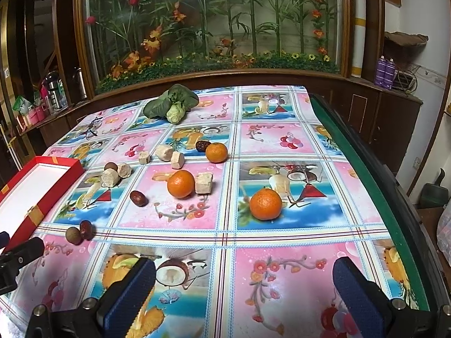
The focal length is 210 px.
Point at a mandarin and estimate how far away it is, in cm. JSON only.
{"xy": [216, 151], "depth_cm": 28.4}
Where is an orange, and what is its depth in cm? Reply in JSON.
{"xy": [266, 203], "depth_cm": 20.2}
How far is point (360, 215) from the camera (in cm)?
21.5
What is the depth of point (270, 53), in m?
1.050
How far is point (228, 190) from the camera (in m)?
0.254
